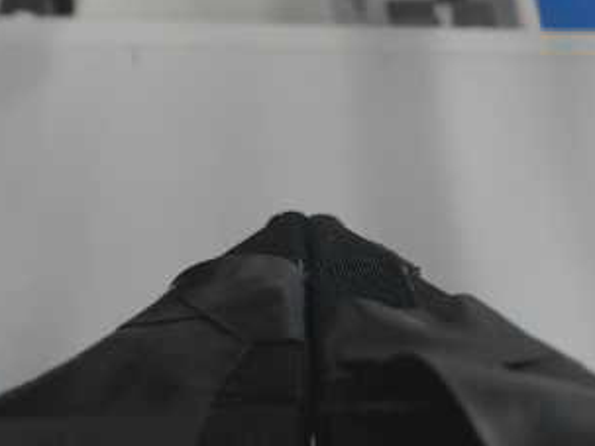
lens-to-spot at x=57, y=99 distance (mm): 456
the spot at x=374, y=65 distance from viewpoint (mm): 474
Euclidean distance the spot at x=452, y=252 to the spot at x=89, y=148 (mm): 132
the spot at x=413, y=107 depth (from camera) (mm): 460
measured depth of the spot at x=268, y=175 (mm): 435
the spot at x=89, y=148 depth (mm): 441
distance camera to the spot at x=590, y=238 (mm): 420
